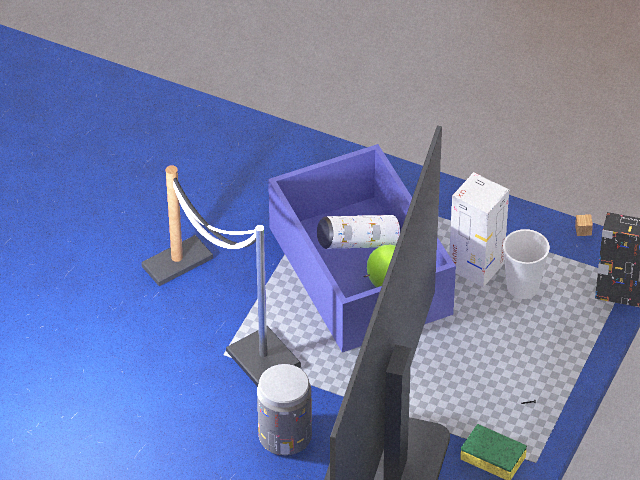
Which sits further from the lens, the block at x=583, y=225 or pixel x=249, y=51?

Pixel x=249, y=51.

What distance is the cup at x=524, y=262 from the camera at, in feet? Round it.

14 ft.

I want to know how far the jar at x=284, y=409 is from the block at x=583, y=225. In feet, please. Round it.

2 ft.

